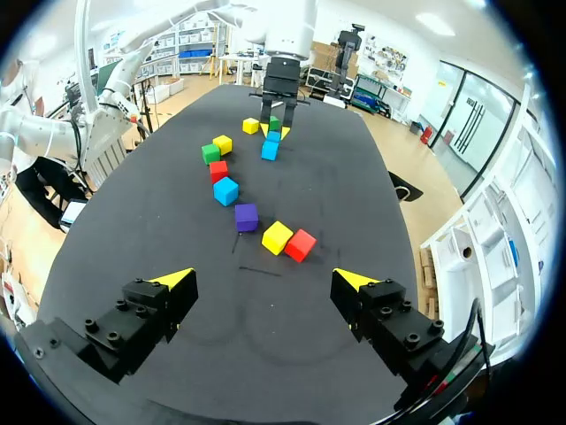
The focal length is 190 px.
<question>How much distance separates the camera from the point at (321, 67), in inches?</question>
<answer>approximately 110.0 inches</answer>
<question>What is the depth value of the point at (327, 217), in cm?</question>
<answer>approximately 32.1 centimeters</answer>
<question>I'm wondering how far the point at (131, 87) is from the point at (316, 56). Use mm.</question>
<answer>approximately 3297 millimeters</answer>
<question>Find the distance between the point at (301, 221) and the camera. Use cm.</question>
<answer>approximately 30.8 centimeters</answer>
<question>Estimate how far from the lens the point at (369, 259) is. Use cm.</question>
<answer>approximately 27.6 centimeters</answer>
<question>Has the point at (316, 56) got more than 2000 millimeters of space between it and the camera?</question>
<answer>yep</answer>
